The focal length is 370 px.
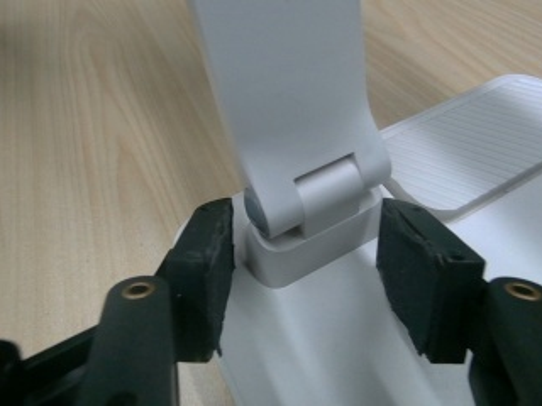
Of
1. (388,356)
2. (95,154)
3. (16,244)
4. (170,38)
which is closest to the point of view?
(388,356)

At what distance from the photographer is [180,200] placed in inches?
5.83

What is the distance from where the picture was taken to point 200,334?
0.237ft

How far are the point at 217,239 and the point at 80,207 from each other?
0.314 feet

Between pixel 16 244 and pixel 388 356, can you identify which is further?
pixel 16 244

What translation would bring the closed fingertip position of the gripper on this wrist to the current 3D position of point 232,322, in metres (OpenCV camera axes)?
(-0.022, 0.031, 0.003)

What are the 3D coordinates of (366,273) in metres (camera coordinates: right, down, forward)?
(0.030, 0.022, 0.113)

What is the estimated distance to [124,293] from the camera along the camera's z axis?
6.5cm

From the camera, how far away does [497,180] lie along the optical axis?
12.1 cm

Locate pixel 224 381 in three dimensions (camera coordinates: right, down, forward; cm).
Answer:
(-1.3, 5.2, 10.6)

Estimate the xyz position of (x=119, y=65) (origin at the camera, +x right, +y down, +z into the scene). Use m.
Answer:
(-0.087, -0.079, 0.211)

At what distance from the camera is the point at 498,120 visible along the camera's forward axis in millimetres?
136

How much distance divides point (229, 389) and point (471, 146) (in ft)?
0.372

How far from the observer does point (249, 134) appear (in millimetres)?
89

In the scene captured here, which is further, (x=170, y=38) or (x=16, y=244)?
(x=170, y=38)

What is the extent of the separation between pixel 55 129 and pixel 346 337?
16.4cm

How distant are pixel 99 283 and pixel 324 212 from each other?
3.25 inches

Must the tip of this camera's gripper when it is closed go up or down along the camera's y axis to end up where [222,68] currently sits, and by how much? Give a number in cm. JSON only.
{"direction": "up", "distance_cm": 3.6}

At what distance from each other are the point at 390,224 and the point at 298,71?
41 millimetres

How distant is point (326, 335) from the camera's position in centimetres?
11.2

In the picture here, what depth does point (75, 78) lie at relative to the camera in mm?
204

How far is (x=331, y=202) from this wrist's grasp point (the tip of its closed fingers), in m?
0.016

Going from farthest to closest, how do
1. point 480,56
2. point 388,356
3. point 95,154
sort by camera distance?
point 480,56
point 95,154
point 388,356

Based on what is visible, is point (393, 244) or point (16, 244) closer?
point (393, 244)

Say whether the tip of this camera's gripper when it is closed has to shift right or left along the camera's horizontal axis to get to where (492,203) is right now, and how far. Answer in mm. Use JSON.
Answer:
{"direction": "right", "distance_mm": 62}

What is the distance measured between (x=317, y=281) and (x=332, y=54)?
0.070 m

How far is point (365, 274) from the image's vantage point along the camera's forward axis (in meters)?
0.115
